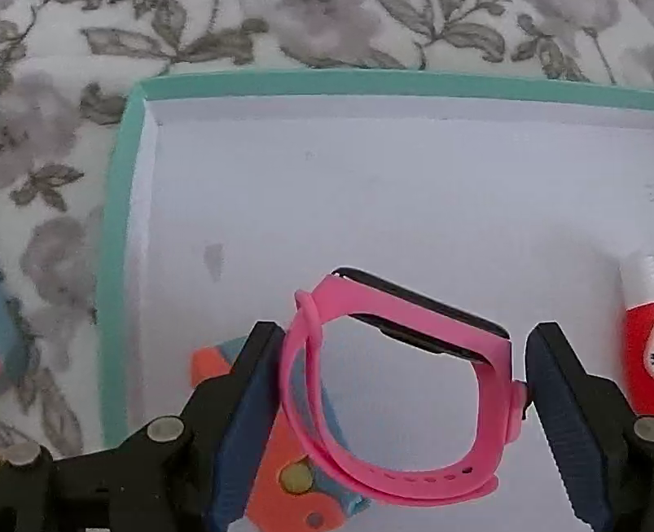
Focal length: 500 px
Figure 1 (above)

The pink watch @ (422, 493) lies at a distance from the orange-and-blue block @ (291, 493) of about five centimetres.
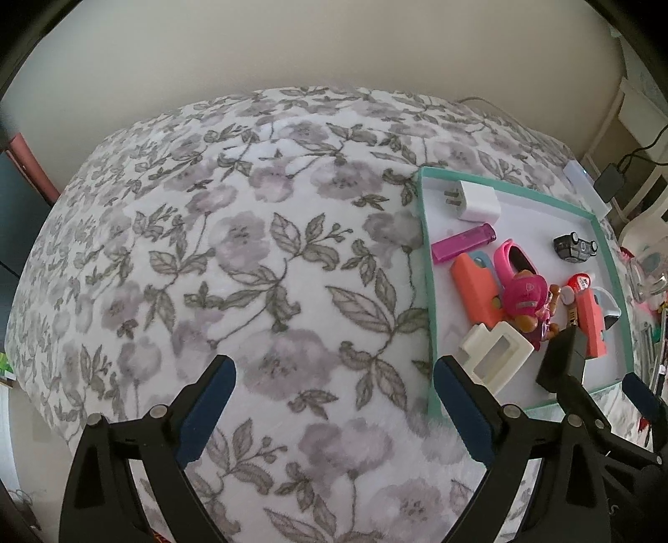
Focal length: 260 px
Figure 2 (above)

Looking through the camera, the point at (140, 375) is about eighteen centimetres away.
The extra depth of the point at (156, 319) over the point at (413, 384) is three centimetres.
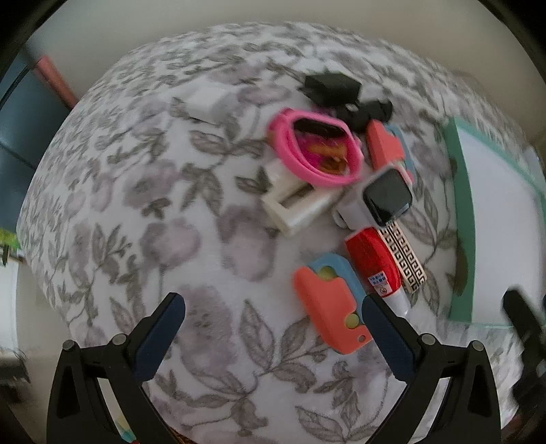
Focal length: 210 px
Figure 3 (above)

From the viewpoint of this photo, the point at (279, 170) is fourteen centimetres away.
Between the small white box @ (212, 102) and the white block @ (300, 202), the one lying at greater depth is the small white box.
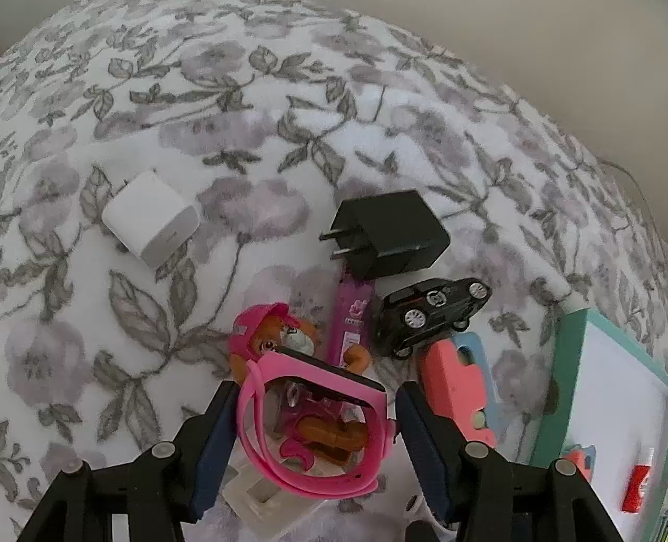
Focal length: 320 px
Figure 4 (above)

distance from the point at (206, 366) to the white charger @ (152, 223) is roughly eight centimetres
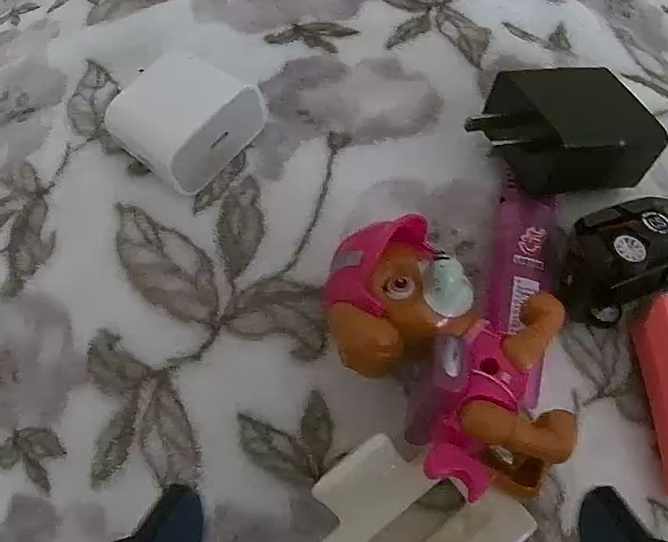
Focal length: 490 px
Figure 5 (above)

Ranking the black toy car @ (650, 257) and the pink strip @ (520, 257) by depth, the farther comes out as the pink strip.
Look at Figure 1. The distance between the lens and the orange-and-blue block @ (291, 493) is fourteen centimetres.
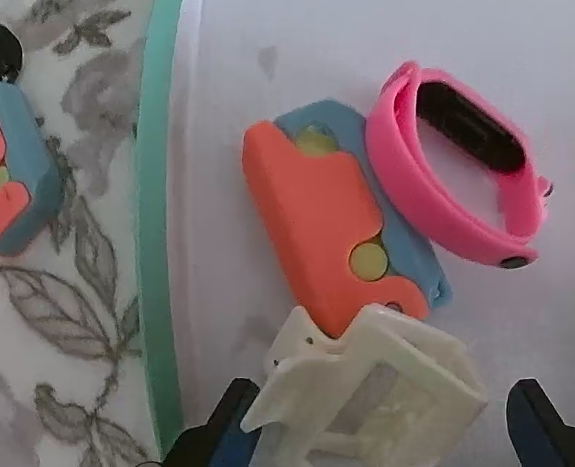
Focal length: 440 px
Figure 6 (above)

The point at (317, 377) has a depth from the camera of ten centimetres.
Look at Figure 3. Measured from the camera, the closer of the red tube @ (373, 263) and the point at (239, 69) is the red tube @ (373, 263).
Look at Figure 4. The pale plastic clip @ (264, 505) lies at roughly eleven centimetres from the camera.
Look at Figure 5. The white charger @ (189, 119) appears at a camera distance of fourteen centimetres.
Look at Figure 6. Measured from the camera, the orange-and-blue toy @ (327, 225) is twelve centimetres away.
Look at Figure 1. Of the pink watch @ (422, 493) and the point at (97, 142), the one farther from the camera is the point at (97, 142).
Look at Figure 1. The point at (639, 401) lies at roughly seventeen centimetres from the camera.
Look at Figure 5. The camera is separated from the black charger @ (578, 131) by twelve centimetres.
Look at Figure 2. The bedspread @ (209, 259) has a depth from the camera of twenty-three centimetres.
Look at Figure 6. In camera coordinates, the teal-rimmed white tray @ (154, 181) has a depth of twelve centimetres.
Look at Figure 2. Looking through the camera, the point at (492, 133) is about thirty-one centimetres away.
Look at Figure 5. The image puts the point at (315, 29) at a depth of nineteen centimetres.
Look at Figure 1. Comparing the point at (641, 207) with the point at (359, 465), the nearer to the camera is the point at (359, 465).
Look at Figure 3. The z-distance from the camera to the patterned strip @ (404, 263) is thirteen centimetres.
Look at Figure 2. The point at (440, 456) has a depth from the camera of fifteen centimetres.
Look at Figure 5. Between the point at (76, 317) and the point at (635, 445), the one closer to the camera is the point at (635, 445).
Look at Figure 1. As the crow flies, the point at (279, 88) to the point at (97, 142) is eight centimetres.
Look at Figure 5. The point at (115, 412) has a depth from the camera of fourteen centimetres.
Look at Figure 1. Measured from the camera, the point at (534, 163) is twenty centimetres away.
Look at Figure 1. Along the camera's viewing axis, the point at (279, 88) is eighteen centimetres out.
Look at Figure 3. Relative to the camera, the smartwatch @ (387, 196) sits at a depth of twelve centimetres.
